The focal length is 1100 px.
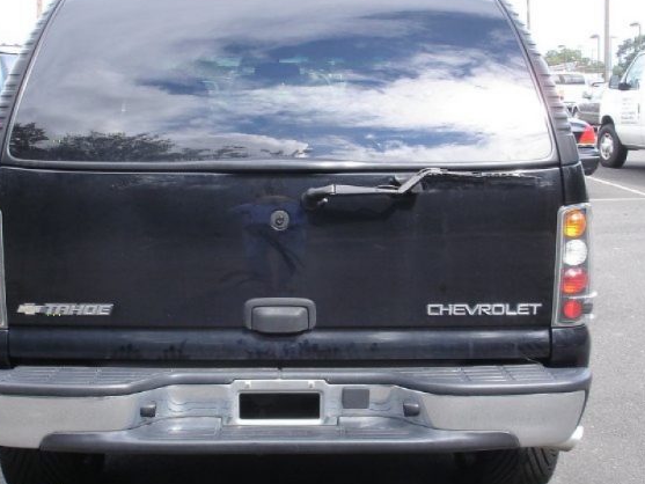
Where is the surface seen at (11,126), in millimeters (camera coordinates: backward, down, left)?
(-3712, -394, 1064)

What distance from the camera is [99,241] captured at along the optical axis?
3634mm

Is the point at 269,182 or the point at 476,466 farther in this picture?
the point at 476,466

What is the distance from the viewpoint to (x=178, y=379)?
3.59 metres

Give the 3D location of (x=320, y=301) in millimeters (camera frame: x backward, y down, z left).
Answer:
(-3659, 199, 8)

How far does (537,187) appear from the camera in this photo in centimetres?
368

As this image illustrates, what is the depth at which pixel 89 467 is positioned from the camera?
172 inches

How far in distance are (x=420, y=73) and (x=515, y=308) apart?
87cm

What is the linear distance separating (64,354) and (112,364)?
0.16 meters

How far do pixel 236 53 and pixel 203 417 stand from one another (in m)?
1.25

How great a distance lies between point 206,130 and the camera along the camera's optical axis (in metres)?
3.67

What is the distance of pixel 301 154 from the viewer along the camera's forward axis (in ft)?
11.9

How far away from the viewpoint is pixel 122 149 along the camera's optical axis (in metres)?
3.65

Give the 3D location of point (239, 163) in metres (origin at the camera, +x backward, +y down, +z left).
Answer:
(-3.60, -0.26, 0.27)

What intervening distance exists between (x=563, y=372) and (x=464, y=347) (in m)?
0.35

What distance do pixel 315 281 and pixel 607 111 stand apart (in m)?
16.9

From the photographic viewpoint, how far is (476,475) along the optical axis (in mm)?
4513

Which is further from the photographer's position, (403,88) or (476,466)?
(476,466)

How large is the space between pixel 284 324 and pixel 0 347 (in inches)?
37.9

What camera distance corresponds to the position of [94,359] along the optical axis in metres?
3.65

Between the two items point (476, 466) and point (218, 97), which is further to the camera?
point (476, 466)
